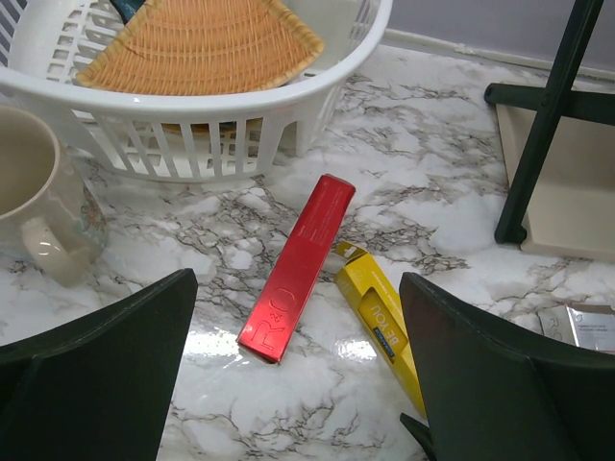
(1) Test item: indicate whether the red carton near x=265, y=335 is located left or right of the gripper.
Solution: left
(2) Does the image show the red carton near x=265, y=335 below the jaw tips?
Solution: yes
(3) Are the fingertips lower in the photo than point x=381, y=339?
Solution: no
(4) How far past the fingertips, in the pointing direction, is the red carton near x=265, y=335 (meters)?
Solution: about 0.059 meters
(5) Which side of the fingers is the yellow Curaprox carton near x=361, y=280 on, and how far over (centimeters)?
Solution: right 5.6 centimeters
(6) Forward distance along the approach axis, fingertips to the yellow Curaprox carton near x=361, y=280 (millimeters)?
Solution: about 116 millimeters
